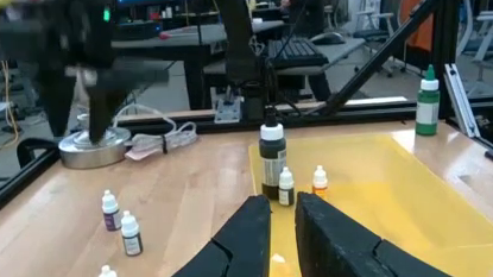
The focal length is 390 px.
(1) Would taping a card over the right half of the image leave the small white-capped bottle at (111, 209) mostly uncovered?
Solution: Yes
(2) In a per-half count of items, which half's total, left or right, does the white bottle at (132, 234) not add to?
Solution: Right
(3) Would turning the camera left swing it toward or away from the small white-capped bottle at (111, 209)?
Solution: Toward
(4) Within the frame, could more equal-width items be lined up side by side to the left of the white bottle at (132, 234) than to its right?
Solution: No
